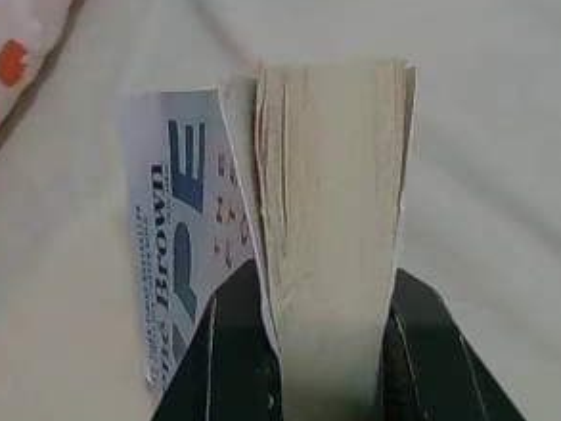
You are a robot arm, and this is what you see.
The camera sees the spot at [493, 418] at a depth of 7.4 centimetres.
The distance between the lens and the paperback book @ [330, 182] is 8.7 centimetres.
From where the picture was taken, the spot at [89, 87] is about 42.5 centimetres away.
